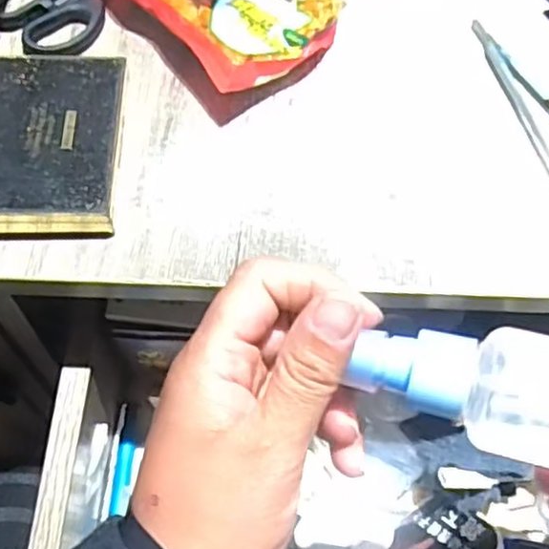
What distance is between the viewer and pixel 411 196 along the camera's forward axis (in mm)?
332

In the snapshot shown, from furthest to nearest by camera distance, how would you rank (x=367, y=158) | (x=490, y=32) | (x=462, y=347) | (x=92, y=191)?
(x=490, y=32), (x=367, y=158), (x=92, y=191), (x=462, y=347)

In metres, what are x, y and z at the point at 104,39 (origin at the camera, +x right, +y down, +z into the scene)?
(-0.095, -0.131, 0.378)

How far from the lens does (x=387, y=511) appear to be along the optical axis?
1.375 feet

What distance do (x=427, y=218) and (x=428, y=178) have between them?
2.6cm

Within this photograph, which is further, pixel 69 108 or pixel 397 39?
pixel 397 39

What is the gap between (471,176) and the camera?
1.117 ft

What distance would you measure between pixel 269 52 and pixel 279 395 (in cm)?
20.6

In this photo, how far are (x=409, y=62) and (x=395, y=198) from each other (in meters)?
0.093

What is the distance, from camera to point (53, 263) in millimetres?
311

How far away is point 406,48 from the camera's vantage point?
1.248 feet

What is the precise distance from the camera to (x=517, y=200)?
333 millimetres

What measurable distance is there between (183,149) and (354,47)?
0.378 ft

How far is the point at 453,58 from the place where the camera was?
0.377 metres

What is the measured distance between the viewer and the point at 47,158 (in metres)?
0.316

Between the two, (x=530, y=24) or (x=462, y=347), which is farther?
(x=530, y=24)

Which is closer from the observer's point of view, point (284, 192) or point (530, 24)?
point (284, 192)

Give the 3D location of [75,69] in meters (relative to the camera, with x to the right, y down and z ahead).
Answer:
(-0.102, -0.105, 0.346)

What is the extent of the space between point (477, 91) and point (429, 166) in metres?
0.059

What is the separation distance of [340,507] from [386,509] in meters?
0.029

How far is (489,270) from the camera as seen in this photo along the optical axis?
314 millimetres

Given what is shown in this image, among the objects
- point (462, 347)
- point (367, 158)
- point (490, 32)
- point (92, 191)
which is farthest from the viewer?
point (490, 32)

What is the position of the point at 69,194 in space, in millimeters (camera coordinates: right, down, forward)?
(-94, -37, 309)
